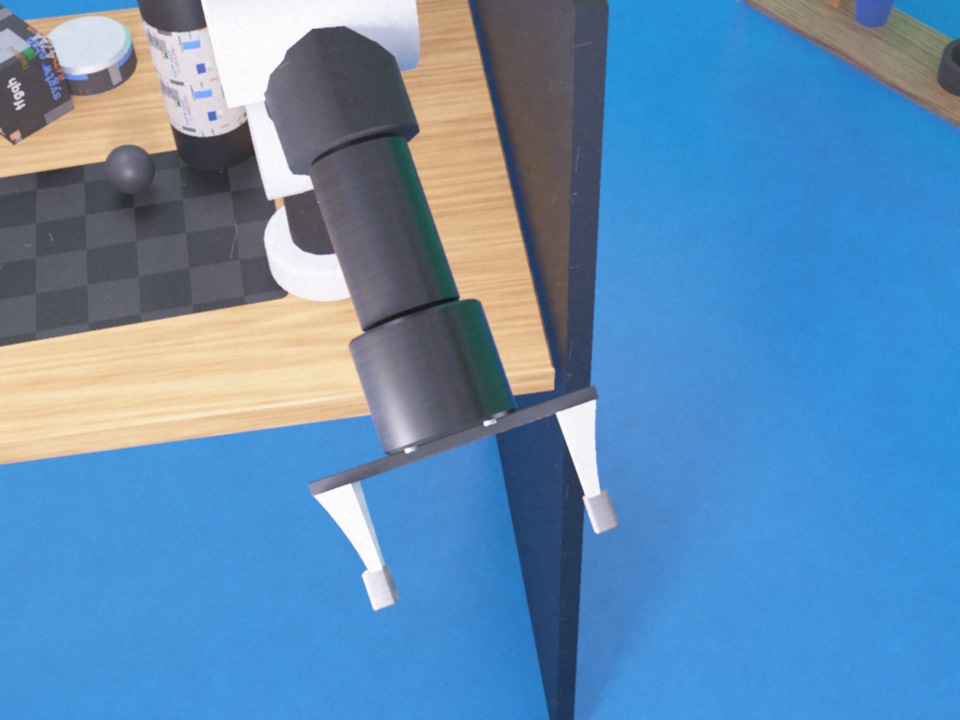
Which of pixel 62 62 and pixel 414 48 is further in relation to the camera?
pixel 62 62

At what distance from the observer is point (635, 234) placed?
7.015ft

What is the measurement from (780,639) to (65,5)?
1751 mm

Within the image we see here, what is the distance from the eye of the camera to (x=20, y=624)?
1739 millimetres

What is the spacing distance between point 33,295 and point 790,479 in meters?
1.077

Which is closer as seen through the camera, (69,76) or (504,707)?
(69,76)

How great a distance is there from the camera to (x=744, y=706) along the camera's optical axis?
1638 mm

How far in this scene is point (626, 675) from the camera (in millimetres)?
1668

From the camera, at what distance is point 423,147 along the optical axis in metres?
1.234

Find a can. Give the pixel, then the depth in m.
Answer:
(94, 55), 1.277 m

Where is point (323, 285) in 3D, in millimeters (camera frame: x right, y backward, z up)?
(-125, -1100, 60)

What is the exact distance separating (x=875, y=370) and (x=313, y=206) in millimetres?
1136

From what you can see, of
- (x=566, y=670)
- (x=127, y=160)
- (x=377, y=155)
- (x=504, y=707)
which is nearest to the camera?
(x=377, y=155)

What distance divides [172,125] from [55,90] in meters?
0.135

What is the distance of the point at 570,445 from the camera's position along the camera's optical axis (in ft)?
1.879

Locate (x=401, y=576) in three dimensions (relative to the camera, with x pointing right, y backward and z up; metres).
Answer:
(-0.101, -1.765, -0.278)

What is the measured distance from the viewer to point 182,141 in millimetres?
1207

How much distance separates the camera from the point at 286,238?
111.7 cm
